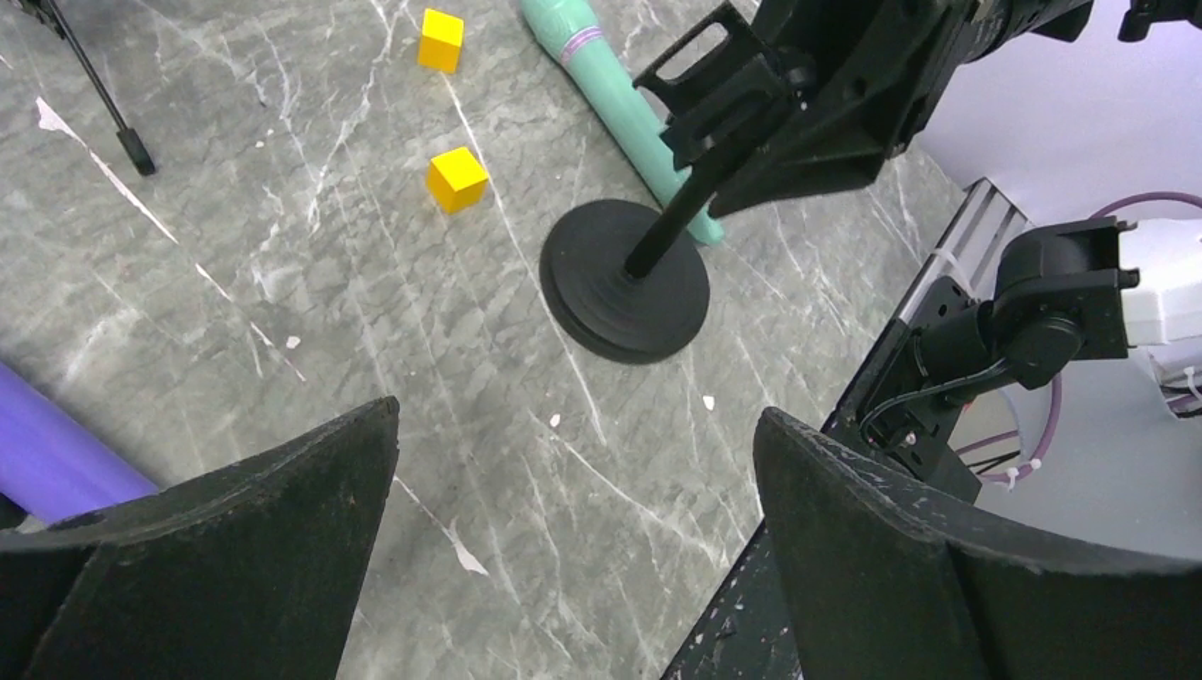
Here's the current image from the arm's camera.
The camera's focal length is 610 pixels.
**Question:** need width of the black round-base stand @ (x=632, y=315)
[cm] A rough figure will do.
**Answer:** around 8 centimetres

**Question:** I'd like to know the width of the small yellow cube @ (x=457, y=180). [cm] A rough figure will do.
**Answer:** around 3 centimetres

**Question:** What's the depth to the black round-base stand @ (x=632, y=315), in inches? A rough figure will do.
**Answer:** around 15 inches

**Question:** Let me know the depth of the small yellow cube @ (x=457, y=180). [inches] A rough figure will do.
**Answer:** around 14 inches

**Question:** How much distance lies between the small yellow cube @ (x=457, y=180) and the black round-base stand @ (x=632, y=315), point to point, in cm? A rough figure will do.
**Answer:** around 13 centimetres

